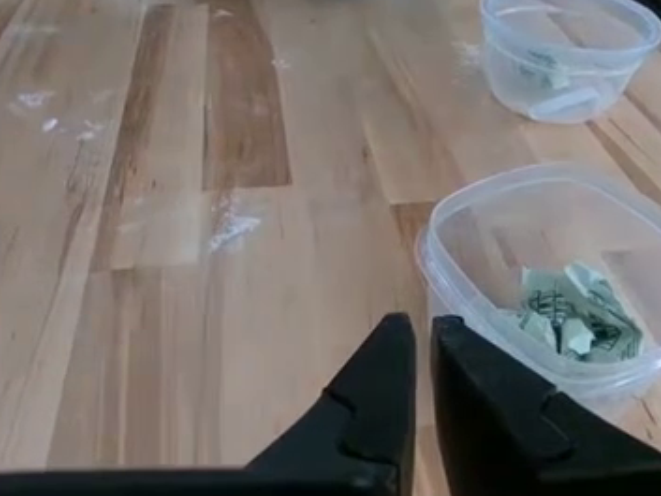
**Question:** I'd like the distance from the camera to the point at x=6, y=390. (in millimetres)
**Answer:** The depth is 213 mm.

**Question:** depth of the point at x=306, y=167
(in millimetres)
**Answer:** It's 313 mm away.

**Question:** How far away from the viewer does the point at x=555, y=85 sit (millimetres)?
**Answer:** The depth is 328 mm.

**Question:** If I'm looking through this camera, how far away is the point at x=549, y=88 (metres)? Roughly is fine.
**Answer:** It's 0.33 m away.

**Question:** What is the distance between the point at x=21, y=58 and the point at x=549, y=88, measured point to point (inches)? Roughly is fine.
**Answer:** It comes to 13 in.

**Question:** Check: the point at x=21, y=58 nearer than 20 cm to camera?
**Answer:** No

